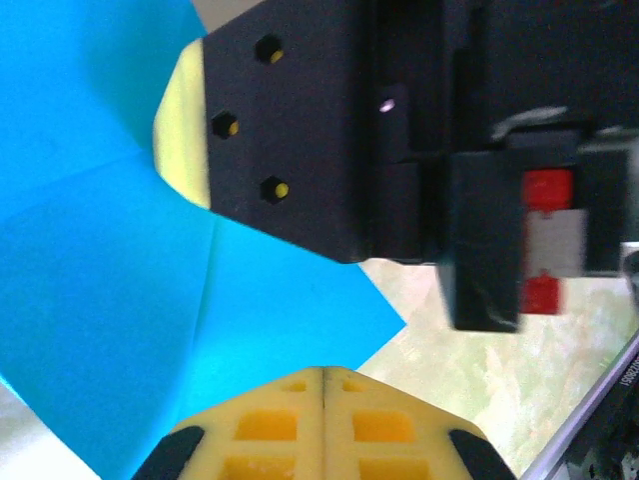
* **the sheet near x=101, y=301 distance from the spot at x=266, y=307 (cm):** 5.1
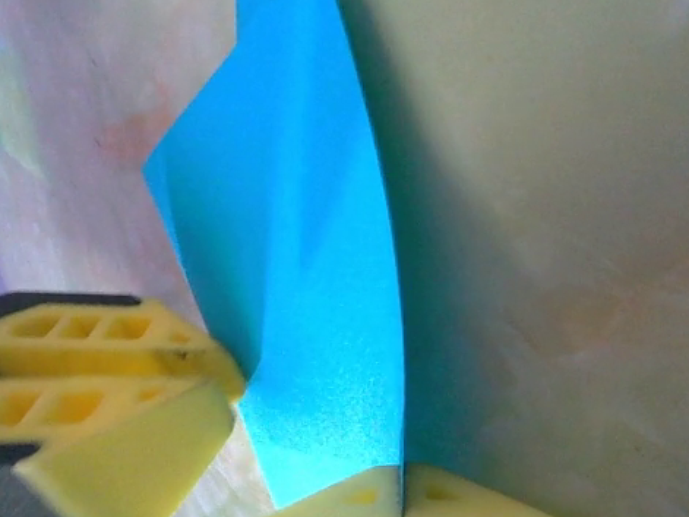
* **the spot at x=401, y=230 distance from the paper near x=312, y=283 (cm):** 2.6
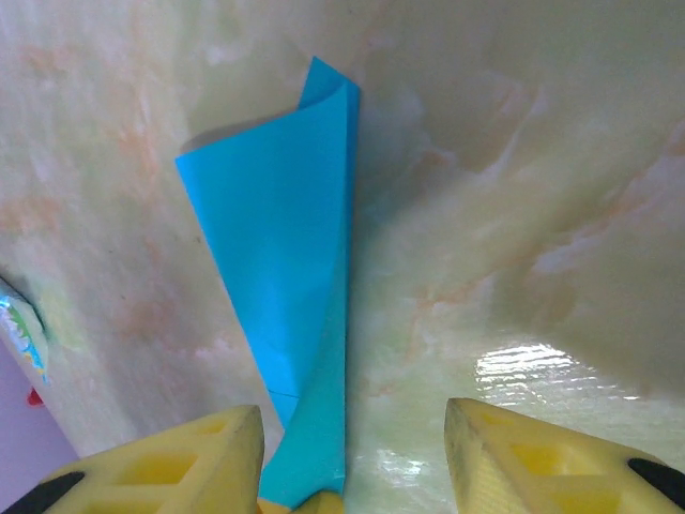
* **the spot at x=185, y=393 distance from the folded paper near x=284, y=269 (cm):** 15.1
